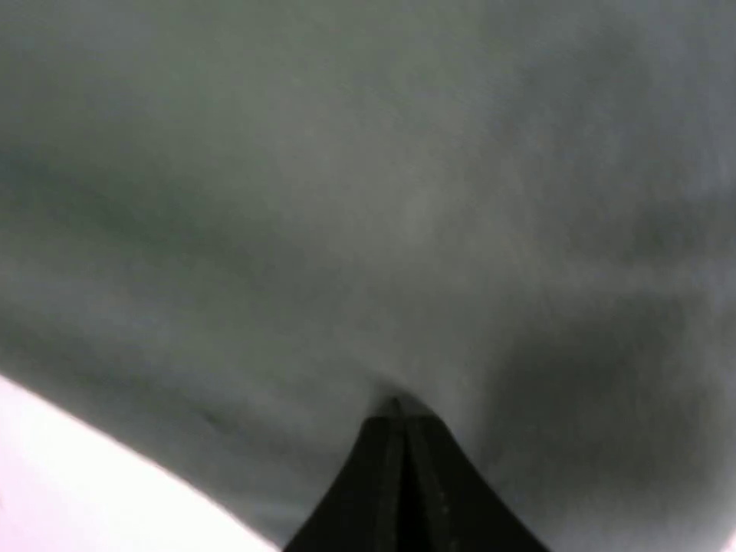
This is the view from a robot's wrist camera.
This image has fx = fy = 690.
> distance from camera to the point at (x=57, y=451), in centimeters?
~16.9 cm.
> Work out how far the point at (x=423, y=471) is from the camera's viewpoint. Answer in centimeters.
~9.4 cm.
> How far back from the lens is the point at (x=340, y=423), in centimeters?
~14.5 cm.
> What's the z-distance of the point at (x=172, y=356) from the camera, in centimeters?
~14.8 cm.
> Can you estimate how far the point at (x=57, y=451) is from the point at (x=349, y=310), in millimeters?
~85 mm.
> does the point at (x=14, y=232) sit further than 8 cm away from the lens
Yes.
